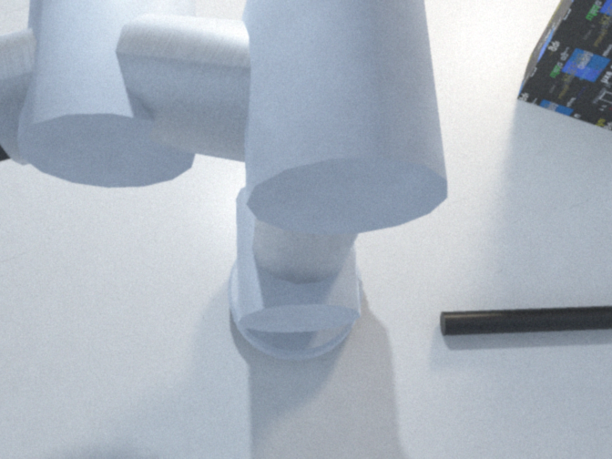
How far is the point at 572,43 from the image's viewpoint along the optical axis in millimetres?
731

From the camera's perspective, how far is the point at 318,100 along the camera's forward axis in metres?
0.34

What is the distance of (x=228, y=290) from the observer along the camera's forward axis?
731 millimetres

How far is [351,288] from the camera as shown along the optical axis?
0.60 m

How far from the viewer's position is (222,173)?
2.653 ft

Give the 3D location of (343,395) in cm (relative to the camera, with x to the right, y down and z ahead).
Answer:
(3.8, 16.5, 73.0)

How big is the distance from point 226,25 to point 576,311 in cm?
50.4

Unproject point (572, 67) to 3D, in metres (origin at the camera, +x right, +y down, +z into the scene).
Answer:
(0.281, -0.170, 0.765)

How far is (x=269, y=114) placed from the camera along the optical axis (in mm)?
352

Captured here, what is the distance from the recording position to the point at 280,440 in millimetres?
714

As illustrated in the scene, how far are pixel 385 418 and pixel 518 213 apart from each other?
0.879 ft

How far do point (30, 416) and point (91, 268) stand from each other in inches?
6.09

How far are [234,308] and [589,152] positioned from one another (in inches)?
17.33

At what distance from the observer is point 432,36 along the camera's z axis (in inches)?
34.50

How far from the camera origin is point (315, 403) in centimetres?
72.7

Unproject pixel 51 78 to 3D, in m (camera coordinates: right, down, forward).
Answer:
(-0.141, -0.084, 0.415)
